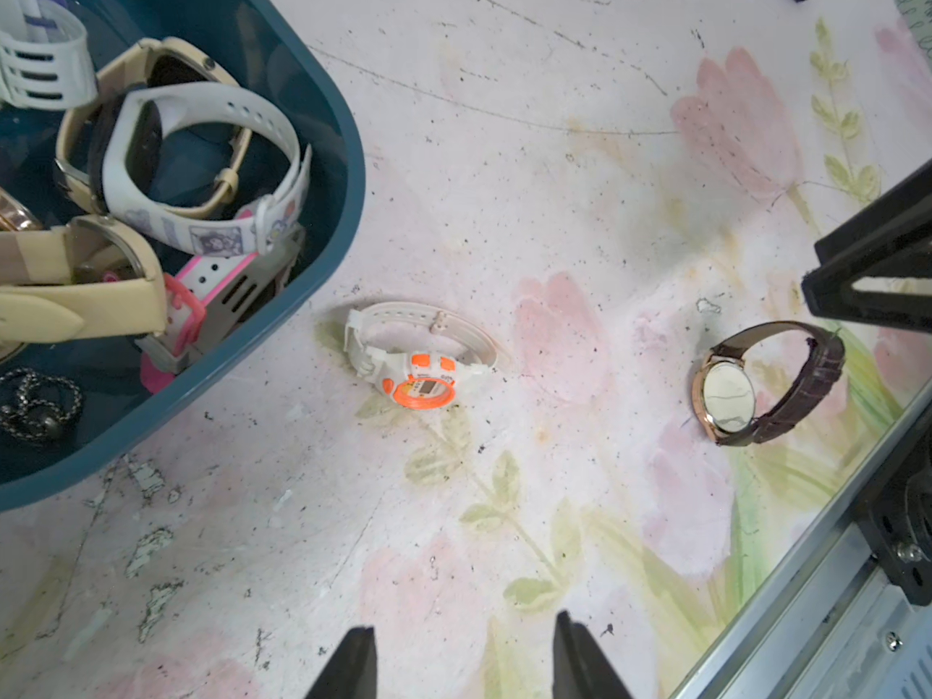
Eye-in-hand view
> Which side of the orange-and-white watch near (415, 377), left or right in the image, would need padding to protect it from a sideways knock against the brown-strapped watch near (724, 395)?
right
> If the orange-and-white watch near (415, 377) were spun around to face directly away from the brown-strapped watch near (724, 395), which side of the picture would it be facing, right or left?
left
